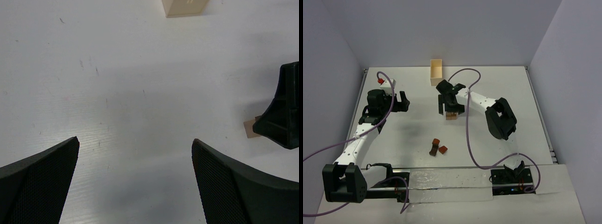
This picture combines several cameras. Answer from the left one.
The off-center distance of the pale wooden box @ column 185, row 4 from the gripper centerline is 3.1 inches right.
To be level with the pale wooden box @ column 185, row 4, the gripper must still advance 11.7 inches.
